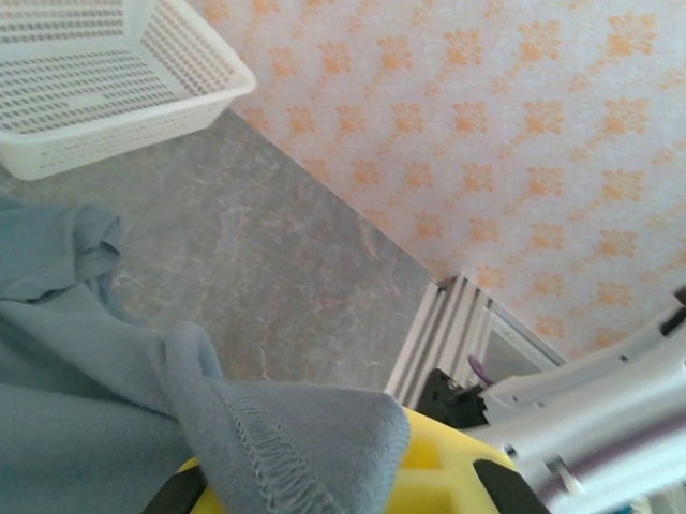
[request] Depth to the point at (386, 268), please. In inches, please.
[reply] roughly 26.5 in
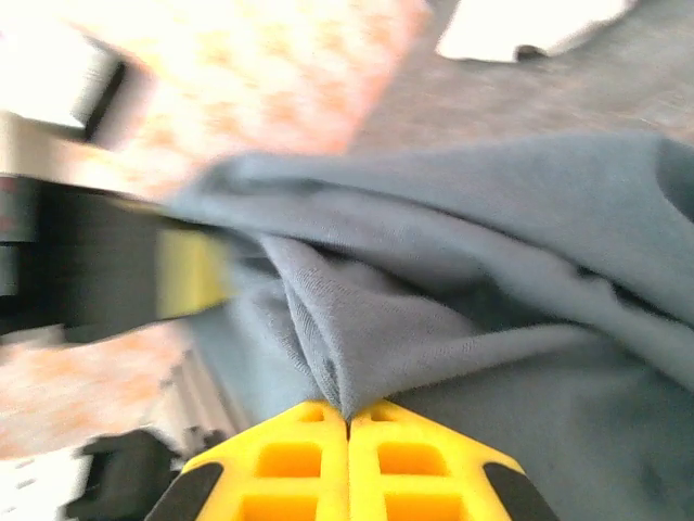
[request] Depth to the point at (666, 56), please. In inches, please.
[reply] roughly 13.2 in
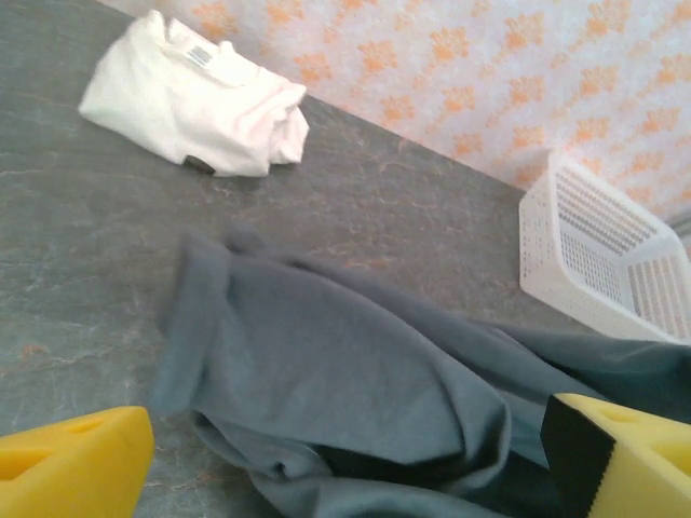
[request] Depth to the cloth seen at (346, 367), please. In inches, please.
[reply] roughly 12.1 in
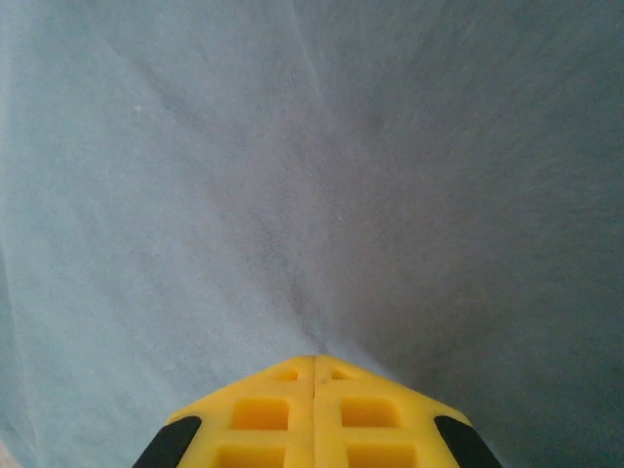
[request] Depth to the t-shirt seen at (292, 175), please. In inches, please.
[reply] roughly 4.4 in
